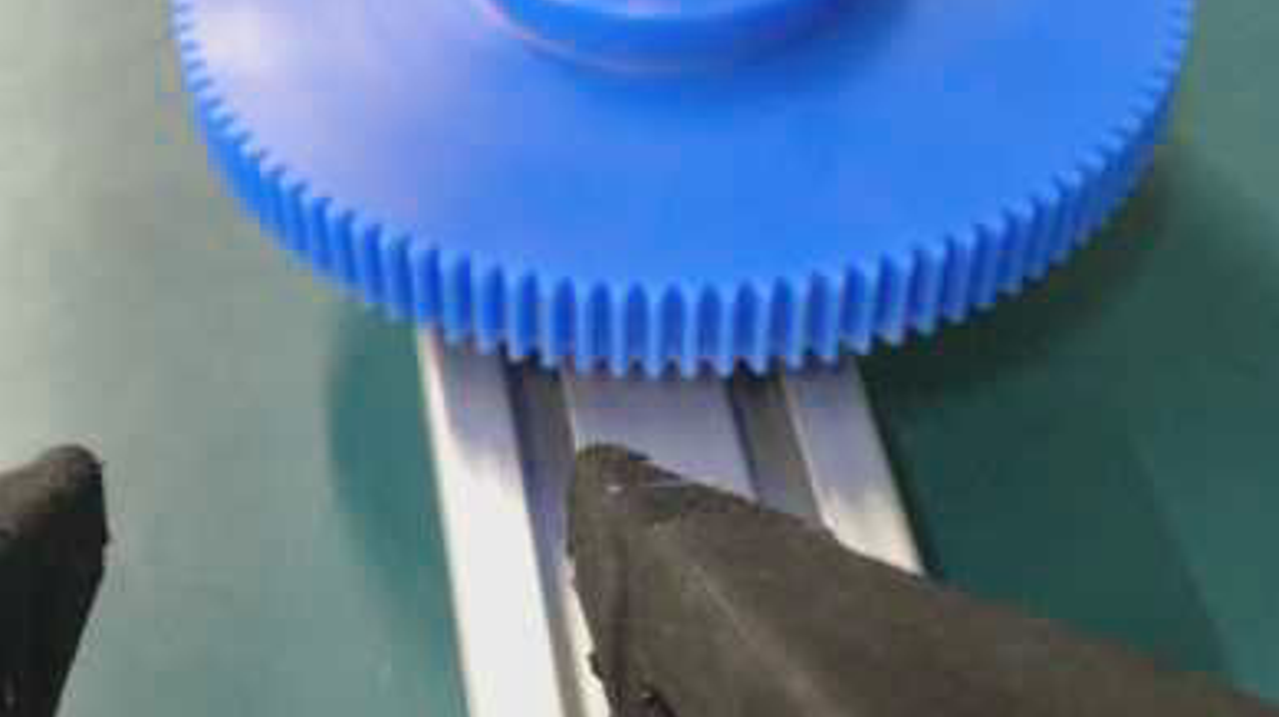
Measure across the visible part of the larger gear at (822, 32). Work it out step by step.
Physical size ≈ 14.6 cm
Edge pixels: (179, 32), (1188, 32)
Size in the image = 1188 - 179 = 1009 px
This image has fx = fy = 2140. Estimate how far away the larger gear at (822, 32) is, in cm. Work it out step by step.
Distance from the camera = focal length × physical size / size in the image = 2140 × 14.6 / 1009 = 31.0 cm
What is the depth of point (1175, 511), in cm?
31.3
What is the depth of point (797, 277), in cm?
27.8
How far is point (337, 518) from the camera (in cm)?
32.6
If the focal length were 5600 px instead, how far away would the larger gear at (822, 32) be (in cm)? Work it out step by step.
Distance from the camera = focal length × physical size / size in the image = 5600 × 14.6 / 1009 = 81.0 cm
